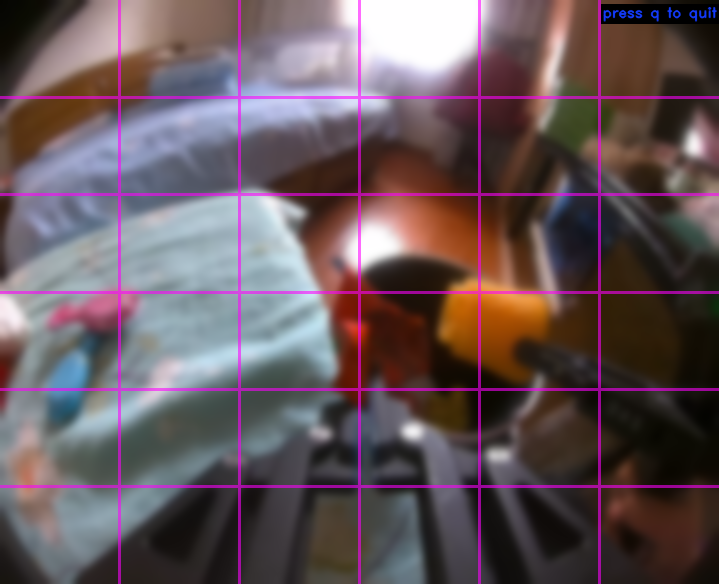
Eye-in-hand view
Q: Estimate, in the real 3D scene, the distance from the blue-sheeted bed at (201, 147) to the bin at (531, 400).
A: My estimate is 68.5 cm.
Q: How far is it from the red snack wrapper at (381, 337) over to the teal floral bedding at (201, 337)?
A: 12.6 cm
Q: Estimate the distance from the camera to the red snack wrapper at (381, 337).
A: 12.4 cm, roughly.
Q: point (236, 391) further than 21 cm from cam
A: no
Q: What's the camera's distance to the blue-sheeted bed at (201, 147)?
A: 43.8 cm, roughly.
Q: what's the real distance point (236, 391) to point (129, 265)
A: roughly 18.2 cm
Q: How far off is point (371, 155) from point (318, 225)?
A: Approximately 64.8 cm.
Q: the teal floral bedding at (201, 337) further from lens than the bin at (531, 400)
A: no
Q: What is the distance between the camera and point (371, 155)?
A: 142.4 cm from the camera.
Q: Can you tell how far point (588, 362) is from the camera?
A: Depth: 14.0 cm.
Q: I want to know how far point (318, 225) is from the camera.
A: About 112.4 cm.
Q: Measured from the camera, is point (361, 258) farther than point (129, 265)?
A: yes
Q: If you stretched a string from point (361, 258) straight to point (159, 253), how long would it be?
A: Best guess: 85.1 cm.
